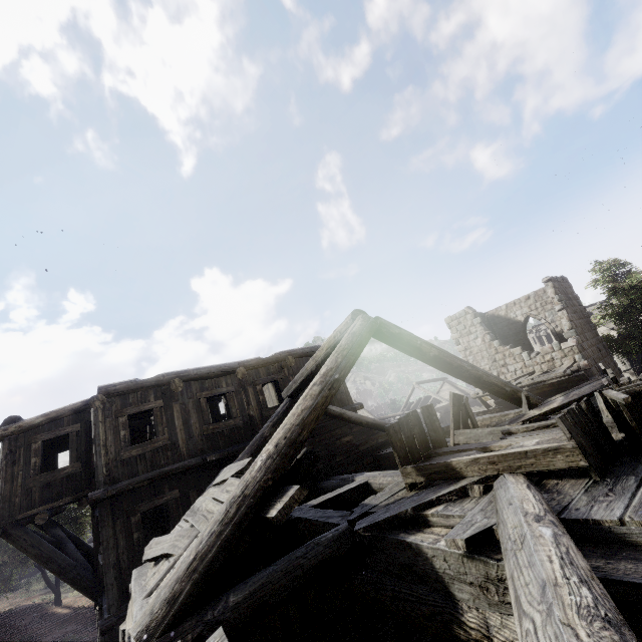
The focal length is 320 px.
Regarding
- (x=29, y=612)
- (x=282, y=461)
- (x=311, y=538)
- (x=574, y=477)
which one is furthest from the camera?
(x=29, y=612)

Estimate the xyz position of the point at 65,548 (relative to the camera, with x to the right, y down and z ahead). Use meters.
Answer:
(-8.51, 7.57, 10.70)

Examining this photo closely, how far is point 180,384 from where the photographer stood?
35.6ft

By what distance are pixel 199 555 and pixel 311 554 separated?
1.28 meters

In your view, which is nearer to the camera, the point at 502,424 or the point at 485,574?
the point at 485,574

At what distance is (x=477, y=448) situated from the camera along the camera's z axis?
4113 millimetres

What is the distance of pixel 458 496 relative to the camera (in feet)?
11.6

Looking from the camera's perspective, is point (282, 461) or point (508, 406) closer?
point (282, 461)

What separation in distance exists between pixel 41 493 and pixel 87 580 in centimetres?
290

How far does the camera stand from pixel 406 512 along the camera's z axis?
3.57 m

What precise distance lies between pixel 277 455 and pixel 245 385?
323 inches

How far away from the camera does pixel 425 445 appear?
4.90 m

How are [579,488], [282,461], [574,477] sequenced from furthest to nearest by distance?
[282,461]
[574,477]
[579,488]

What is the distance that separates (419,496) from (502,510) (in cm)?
141

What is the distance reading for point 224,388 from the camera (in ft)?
37.8

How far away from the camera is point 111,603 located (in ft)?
25.7

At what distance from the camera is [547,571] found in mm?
1499

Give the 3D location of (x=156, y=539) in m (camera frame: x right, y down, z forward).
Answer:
(-3.21, 4.26, 6.27)

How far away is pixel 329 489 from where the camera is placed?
808cm

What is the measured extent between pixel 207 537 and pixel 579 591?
11.1ft

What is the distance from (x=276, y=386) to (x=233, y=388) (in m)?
1.85

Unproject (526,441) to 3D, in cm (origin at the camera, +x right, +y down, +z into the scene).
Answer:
(230, 136, 361)

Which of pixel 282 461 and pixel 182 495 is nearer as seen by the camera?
pixel 282 461
